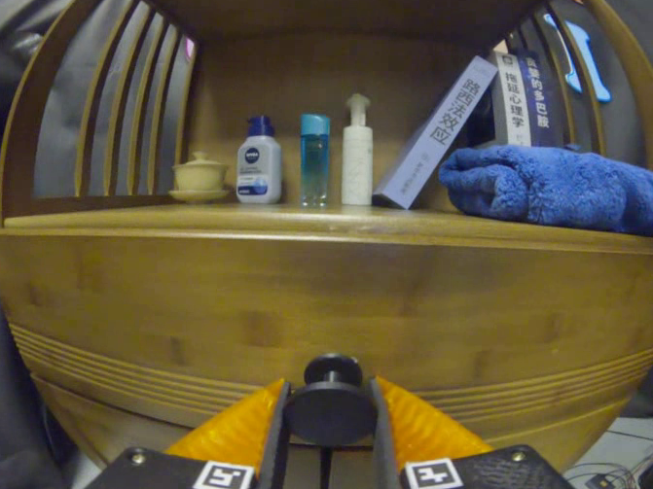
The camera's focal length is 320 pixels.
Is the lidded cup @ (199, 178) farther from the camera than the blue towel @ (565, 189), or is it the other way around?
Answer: The lidded cup.
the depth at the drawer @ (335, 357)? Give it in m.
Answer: Approximately 0.149m.
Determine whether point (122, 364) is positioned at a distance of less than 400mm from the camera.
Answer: Yes.
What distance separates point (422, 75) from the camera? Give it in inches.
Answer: Approximately 18.3in.
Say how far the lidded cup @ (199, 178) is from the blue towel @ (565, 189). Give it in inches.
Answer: Approximately 16.1in.
